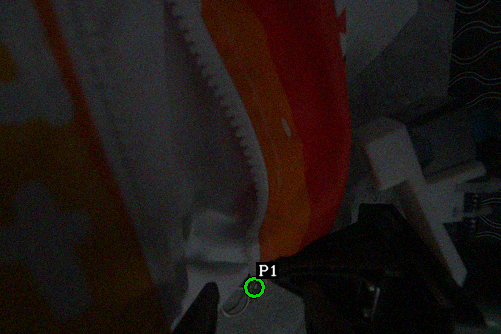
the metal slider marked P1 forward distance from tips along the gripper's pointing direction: 0.05 metres
